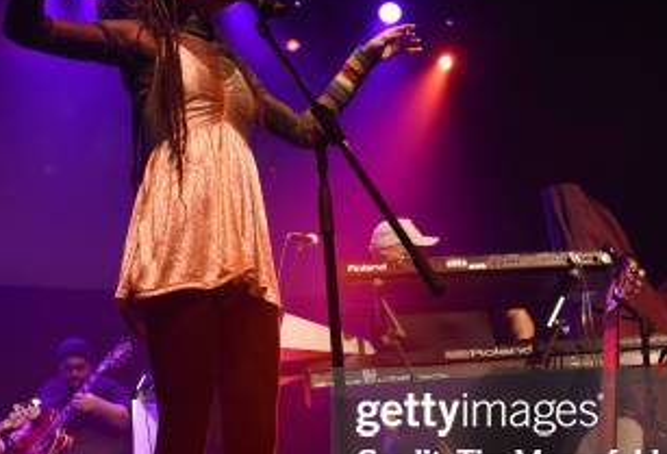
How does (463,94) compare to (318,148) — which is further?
(463,94)

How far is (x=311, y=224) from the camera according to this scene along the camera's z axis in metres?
8.27

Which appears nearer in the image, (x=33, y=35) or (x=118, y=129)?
(x=33, y=35)

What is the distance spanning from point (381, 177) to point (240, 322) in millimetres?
6212

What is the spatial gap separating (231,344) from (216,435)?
1991 mm

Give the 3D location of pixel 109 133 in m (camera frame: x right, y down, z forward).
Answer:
(-1.85, -0.77, 7.93)

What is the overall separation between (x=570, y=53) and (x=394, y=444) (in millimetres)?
4223

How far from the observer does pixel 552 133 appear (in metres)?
7.98

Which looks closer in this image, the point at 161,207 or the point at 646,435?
the point at 161,207

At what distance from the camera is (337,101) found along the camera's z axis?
8.41 ft

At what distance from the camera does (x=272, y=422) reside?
2375 mm

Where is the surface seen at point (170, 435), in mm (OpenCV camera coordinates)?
(-384, 493, 2248)

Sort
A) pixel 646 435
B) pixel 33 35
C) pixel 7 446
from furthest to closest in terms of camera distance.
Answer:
pixel 7 446 → pixel 646 435 → pixel 33 35

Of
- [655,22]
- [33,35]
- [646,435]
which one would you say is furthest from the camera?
[655,22]

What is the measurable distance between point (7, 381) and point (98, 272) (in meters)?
1.25

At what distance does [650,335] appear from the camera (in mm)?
4479

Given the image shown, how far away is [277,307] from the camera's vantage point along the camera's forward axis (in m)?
2.42

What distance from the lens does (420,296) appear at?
5576mm

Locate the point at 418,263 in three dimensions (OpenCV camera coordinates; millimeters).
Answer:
(191, 86, 2273)

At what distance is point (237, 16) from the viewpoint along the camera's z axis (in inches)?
338

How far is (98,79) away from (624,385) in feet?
17.5

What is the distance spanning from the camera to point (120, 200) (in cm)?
779

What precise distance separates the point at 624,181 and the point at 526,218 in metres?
0.80
